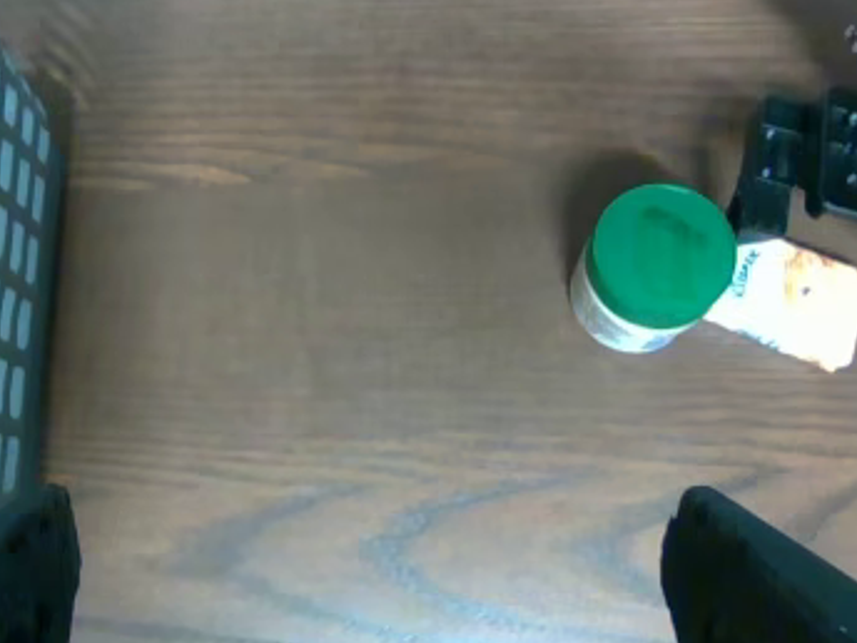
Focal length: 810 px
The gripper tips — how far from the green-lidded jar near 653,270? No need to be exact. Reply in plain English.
The gap is 304 millimetres.
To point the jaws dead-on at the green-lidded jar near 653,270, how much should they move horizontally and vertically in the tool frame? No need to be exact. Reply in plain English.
You'd move 132 millimetres right and 100 millimetres down.
